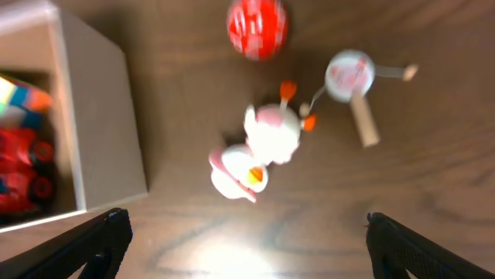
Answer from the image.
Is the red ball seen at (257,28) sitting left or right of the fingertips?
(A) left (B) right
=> B
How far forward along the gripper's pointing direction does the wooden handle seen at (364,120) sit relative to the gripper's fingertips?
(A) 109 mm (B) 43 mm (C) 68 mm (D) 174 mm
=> D
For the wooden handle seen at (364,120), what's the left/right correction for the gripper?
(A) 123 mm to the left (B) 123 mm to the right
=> B
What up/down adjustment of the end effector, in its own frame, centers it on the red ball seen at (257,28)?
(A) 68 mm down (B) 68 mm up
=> B
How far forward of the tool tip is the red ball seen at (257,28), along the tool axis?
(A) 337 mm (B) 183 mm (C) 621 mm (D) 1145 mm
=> B
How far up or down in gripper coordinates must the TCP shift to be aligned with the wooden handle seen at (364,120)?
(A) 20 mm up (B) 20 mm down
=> B
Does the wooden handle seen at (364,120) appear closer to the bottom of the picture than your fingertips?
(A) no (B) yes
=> A
